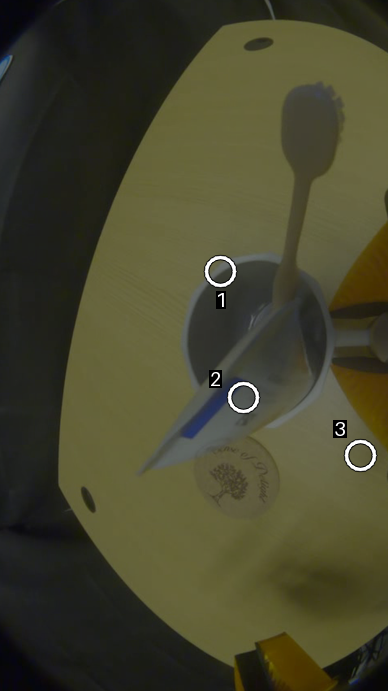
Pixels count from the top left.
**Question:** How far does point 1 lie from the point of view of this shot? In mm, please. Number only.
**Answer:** 122

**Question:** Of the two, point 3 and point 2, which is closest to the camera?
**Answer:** point 2

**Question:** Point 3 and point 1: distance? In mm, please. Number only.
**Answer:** 186

